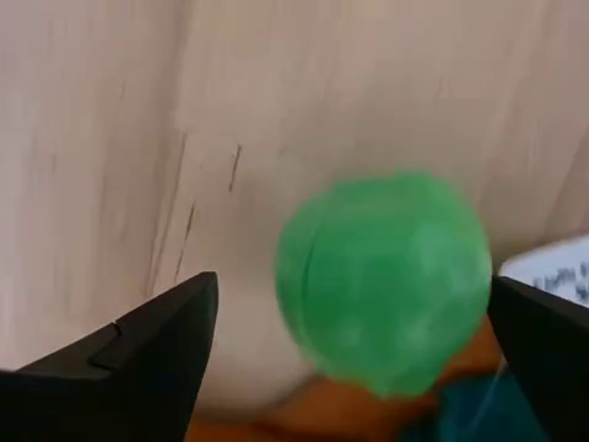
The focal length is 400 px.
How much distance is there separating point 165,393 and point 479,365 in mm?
94

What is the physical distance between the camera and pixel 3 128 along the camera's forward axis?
128mm

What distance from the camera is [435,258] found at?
0.093 meters

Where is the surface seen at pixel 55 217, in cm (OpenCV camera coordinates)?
(-7.7, -0.1, 13.2)

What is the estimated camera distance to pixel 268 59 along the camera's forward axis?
0.373 feet

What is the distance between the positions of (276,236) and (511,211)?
0.231ft

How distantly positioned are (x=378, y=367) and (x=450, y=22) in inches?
3.65

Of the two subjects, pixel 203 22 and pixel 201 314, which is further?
pixel 203 22

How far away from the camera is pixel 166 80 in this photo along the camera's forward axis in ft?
0.389

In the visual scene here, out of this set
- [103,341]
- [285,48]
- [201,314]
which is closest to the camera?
[103,341]

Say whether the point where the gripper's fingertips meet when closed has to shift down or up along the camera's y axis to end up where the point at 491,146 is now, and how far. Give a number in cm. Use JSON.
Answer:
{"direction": "up", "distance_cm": 4.0}

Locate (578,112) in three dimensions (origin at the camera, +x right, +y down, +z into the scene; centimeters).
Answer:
(7.9, -3.0, 10.6)

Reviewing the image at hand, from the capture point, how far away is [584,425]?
0.239 feet

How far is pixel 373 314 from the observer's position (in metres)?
0.093

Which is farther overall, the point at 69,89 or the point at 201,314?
the point at 69,89

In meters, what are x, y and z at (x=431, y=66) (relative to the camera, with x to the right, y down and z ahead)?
(0.038, -0.043, 0.109)

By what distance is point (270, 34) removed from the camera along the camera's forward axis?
112 mm

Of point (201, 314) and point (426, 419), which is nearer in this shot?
point (201, 314)

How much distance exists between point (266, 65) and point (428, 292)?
0.076 metres

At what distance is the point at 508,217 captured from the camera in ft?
0.375

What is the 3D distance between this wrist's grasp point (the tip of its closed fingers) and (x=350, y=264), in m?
0.016

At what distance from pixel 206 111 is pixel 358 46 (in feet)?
0.156

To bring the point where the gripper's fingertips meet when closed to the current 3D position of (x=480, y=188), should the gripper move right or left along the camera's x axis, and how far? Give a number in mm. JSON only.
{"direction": "right", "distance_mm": 39}

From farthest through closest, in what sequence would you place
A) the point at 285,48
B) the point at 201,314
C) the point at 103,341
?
the point at 285,48 → the point at 201,314 → the point at 103,341

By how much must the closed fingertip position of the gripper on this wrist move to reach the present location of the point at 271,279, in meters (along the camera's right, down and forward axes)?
(-0.023, -0.001, 0.018)

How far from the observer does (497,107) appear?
0.356ft

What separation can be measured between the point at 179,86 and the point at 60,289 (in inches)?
3.13
